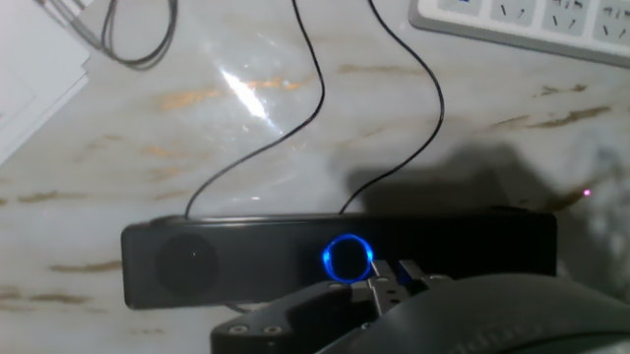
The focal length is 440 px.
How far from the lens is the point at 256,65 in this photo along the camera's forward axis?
14.28 inches

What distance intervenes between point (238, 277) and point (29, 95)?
22.1 centimetres

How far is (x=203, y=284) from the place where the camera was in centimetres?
31.5

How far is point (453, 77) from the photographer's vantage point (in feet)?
1.23

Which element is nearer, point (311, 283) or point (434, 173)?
point (311, 283)

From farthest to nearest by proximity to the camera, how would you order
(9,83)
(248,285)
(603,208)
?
(603,208), (9,83), (248,285)

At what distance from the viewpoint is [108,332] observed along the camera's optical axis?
0.37 metres

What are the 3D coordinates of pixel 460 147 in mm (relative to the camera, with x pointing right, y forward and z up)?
(118, 380, 26)

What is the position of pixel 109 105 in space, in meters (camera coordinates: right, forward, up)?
(-0.169, 0.358, 0.059)

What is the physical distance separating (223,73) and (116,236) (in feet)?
0.53

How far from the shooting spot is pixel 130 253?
1.012 ft

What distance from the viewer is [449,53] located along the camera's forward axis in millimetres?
372

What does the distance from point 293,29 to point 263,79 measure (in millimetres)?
47

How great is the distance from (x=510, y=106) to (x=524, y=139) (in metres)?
0.03

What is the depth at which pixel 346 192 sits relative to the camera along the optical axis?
377 millimetres

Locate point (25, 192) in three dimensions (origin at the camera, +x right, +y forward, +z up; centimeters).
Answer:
(-23.8, 35.9, -1.1)

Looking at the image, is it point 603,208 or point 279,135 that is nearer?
point 279,135

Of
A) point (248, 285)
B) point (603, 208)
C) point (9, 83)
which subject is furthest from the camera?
point (603, 208)

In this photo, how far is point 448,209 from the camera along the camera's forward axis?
0.38 meters

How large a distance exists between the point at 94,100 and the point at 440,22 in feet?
0.92

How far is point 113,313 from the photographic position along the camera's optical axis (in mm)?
372

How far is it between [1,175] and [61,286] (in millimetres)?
101

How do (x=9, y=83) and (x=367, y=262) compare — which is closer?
(x=367, y=262)
